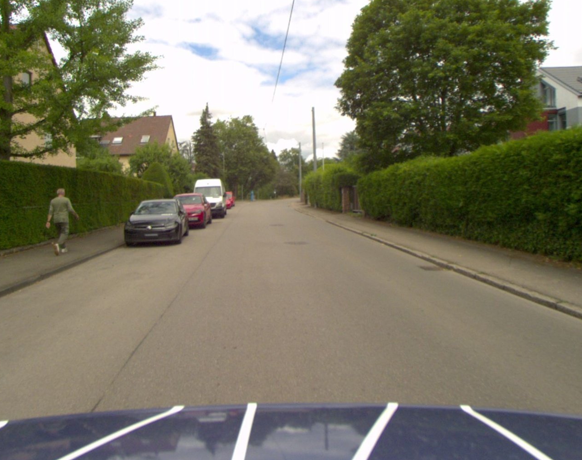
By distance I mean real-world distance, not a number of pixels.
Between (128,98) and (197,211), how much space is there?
593 centimetres

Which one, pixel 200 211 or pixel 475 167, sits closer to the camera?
pixel 475 167

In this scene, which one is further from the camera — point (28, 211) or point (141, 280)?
point (28, 211)

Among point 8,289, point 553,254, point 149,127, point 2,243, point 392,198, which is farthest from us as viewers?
point 149,127

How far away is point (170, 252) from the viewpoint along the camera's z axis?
1191 centimetres

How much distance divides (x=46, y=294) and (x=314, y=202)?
3190cm

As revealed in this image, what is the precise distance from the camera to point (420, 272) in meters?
9.52

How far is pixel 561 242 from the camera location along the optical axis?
839cm

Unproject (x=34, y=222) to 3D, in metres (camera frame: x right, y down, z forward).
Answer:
(-7.24, -0.21, 11.02)

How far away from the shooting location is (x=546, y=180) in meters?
8.16

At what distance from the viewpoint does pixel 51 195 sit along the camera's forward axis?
1189 centimetres

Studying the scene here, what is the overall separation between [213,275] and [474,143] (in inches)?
667

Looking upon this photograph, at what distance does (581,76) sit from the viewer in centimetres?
3849

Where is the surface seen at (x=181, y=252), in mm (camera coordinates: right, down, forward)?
(-3265, 633, 11943)

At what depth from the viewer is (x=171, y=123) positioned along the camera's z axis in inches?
2012

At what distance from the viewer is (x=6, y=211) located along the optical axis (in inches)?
384

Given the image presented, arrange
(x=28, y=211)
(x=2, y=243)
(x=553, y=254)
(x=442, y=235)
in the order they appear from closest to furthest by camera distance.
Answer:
1. (x=553, y=254)
2. (x=2, y=243)
3. (x=28, y=211)
4. (x=442, y=235)

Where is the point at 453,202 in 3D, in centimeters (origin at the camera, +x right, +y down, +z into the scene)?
(436, -79, 1184)

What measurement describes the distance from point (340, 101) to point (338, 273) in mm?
14901

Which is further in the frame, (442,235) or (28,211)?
(442,235)

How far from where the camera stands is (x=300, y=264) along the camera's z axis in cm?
981

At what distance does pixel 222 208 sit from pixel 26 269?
55.0ft

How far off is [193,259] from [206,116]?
4863 centimetres
